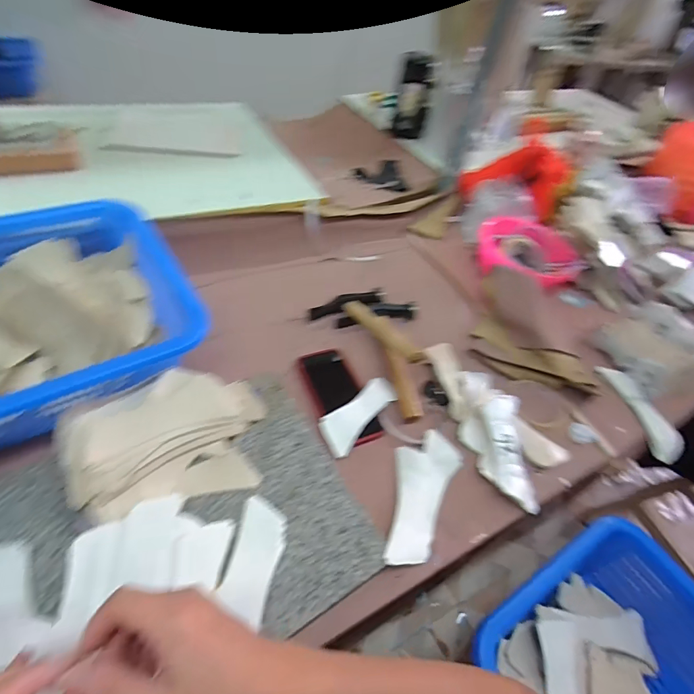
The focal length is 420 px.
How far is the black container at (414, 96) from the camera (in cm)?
106.0
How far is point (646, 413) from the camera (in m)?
0.68
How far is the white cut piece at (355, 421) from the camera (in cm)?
59.2
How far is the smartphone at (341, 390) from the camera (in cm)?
61.1
